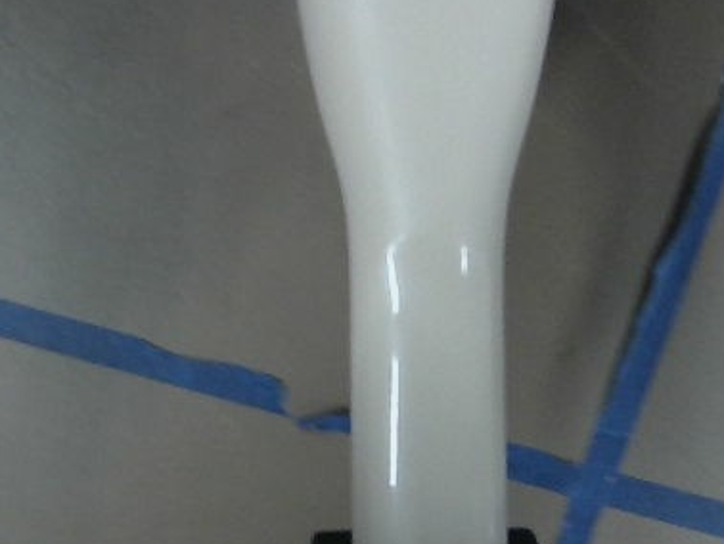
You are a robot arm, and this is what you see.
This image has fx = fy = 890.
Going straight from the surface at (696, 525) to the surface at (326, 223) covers 12.8 centimetres.
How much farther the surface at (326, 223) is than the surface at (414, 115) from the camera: 9.5 centimetres.
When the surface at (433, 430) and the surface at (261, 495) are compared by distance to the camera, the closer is the surface at (433, 430).
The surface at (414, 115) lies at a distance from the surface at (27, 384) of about 15.1 centimetres.
